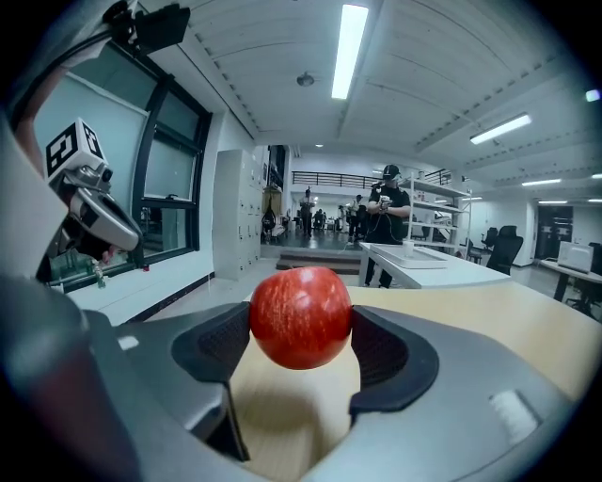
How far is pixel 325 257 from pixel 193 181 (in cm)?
264.4

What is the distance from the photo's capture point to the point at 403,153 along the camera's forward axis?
252.5 centimetres

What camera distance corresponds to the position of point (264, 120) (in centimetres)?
229.9

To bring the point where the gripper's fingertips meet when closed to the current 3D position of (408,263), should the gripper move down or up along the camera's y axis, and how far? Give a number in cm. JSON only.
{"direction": "down", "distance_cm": 5.5}

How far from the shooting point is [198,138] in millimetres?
1603

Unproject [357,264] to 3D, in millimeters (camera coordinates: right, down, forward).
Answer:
(1076, 560, 2572)

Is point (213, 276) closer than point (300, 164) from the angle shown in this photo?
Yes

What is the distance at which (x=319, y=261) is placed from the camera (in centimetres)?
270.9

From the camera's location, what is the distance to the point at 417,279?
0.366 meters

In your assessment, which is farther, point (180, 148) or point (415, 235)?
point (415, 235)

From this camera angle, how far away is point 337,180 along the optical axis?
5086 millimetres

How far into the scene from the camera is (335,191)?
16.838 feet

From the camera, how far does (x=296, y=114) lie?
6.971ft

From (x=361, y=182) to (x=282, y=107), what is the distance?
4108mm

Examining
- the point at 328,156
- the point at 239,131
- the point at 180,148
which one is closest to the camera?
the point at 180,148

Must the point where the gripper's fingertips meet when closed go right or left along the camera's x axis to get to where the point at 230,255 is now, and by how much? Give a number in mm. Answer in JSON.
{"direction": "left", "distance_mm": 982}

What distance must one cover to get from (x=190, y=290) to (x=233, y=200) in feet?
4.259

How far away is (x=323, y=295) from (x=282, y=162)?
18.677 ft

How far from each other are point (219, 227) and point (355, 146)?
9.934ft

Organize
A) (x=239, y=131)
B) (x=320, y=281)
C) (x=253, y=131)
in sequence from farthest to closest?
1. (x=253, y=131)
2. (x=239, y=131)
3. (x=320, y=281)

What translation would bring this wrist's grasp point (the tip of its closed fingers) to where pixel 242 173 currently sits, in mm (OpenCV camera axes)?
(-811, -894, 1671)

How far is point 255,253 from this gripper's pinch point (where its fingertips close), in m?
2.475

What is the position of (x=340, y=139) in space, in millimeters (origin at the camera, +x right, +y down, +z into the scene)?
(815, -1969, 2559)

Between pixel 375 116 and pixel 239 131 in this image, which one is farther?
pixel 239 131

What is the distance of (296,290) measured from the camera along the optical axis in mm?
72

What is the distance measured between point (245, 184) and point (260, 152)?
1.905 meters

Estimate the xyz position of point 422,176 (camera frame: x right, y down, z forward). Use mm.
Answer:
(2385, -1148, 2166)
